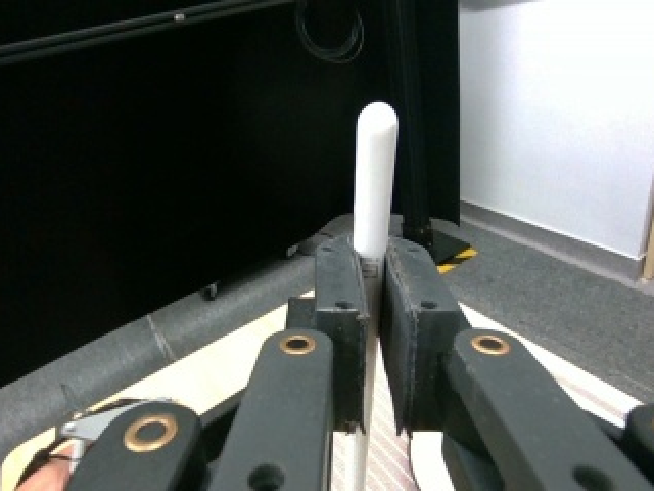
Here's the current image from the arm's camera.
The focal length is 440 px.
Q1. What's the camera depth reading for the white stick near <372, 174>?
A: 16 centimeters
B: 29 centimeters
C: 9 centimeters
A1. C

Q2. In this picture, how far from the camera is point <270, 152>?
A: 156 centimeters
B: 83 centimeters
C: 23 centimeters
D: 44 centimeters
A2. A

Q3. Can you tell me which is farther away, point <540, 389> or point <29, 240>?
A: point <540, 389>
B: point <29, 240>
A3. B

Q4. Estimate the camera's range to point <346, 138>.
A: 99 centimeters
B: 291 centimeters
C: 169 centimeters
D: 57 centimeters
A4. C

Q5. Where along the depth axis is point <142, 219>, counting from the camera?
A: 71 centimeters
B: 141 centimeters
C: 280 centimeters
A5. B

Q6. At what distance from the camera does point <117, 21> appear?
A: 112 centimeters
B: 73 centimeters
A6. A

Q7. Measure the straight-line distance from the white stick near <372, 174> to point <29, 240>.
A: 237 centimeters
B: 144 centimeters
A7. B

